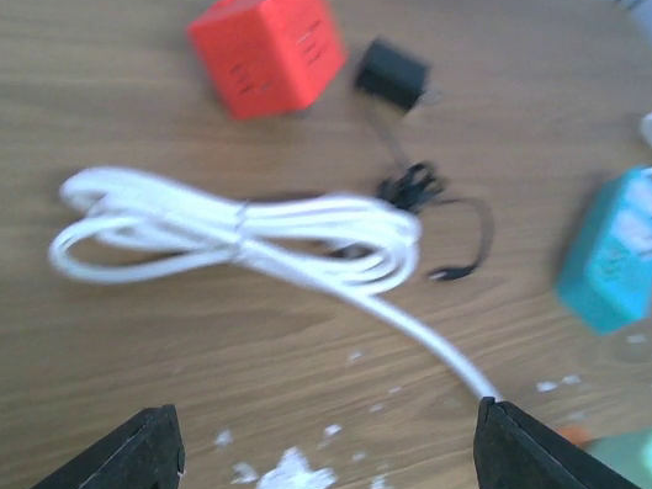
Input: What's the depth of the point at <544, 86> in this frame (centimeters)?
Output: roughly 47.8 cm
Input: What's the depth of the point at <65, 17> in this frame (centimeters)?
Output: roughly 29.8 cm
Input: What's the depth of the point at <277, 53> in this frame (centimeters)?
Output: roughly 25.8 cm
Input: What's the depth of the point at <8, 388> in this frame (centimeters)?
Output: roughly 19.1 cm
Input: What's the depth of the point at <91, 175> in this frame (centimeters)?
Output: roughly 21.5 cm
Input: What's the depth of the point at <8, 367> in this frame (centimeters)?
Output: roughly 19.5 cm
